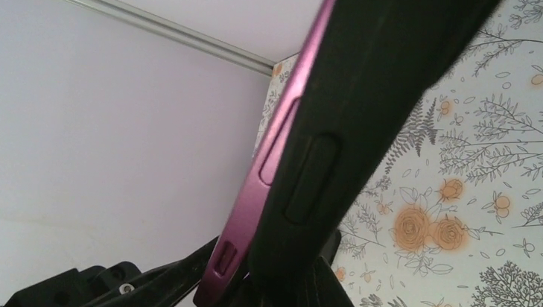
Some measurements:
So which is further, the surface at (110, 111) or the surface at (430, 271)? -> the surface at (110, 111)
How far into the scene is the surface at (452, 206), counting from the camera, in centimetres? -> 27.4cm
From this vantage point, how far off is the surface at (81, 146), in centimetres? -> 65.0cm
